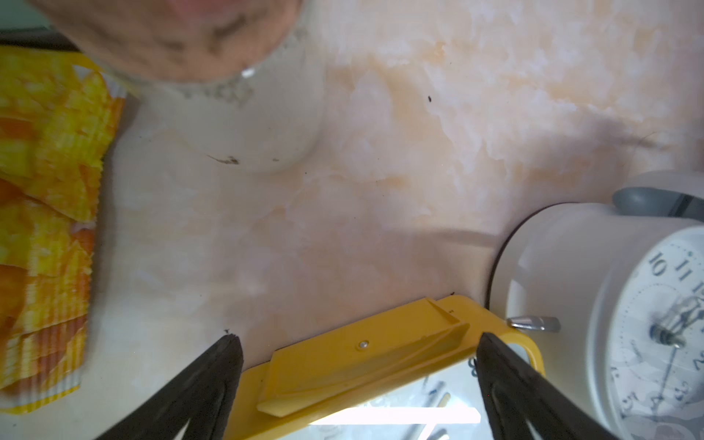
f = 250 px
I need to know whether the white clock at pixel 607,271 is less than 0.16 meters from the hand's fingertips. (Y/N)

Y.

